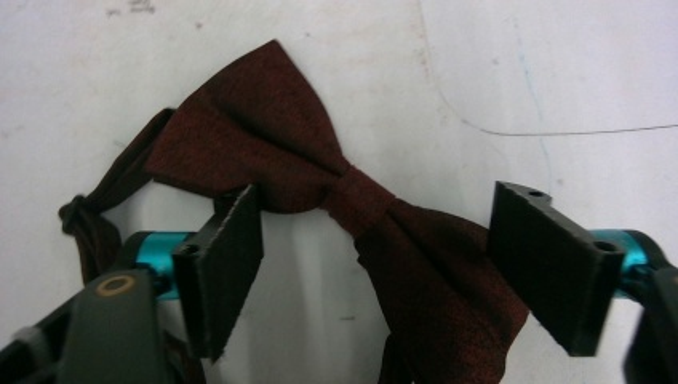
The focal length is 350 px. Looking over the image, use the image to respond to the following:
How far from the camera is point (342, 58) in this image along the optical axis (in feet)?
0.408

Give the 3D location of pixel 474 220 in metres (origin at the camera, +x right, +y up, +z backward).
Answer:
(0.047, -0.010, -0.119)

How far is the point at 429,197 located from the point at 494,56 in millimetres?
60

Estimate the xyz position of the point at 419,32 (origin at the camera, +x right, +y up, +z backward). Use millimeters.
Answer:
(30, 59, -128)

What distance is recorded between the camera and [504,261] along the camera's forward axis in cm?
8.6

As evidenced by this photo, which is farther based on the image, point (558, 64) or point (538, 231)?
point (558, 64)

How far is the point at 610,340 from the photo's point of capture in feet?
0.374

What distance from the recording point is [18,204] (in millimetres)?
108

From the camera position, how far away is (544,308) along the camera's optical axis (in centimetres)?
7.3

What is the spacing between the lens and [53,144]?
0.112 meters

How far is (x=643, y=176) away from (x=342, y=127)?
0.113 m

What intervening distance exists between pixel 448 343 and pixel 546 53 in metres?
0.113

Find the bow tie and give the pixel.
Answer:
(264, 144)

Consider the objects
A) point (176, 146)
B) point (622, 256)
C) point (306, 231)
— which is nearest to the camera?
point (622, 256)

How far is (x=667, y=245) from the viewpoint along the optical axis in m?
0.124

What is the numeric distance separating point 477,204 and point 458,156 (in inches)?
0.71

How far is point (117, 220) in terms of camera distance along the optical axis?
0.110m

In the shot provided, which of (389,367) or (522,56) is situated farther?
(522,56)
